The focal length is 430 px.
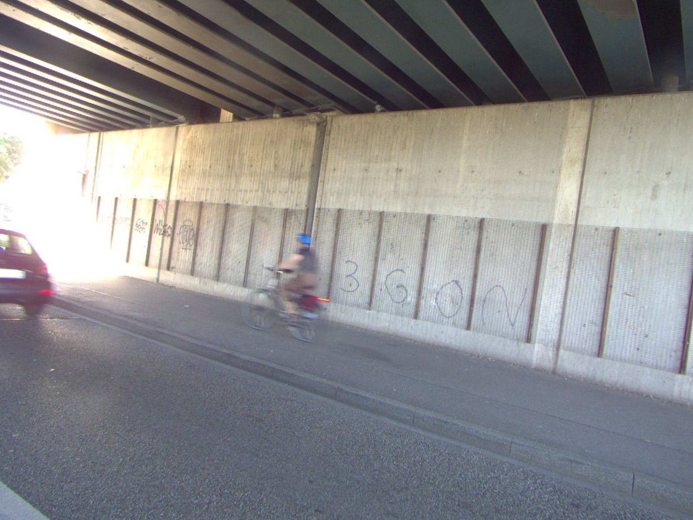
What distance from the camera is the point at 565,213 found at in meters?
7.16

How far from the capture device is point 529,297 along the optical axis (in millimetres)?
7303

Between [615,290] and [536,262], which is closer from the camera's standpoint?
[615,290]

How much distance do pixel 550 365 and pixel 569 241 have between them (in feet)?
6.65

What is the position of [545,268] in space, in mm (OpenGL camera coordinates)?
(3394, -138, -7206)

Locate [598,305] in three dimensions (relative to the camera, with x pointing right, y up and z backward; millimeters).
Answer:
(4038, -708, -6729)

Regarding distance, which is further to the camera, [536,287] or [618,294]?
[536,287]

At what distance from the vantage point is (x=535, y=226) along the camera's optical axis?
7.34 m

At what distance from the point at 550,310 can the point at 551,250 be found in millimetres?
971

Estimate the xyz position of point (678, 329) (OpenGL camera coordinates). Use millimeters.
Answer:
(4923, -993, -6199)

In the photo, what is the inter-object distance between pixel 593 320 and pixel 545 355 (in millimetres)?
927

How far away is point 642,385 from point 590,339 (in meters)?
0.91

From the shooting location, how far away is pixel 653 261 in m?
6.40

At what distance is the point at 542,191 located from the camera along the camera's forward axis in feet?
24.1

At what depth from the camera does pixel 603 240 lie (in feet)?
22.2

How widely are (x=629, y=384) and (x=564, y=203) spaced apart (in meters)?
2.94

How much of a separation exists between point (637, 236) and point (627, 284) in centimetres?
74

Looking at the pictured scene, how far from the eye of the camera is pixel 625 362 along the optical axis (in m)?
6.50

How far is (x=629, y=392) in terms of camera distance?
252 inches

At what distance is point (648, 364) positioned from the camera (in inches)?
249

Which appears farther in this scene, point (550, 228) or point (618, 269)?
point (550, 228)
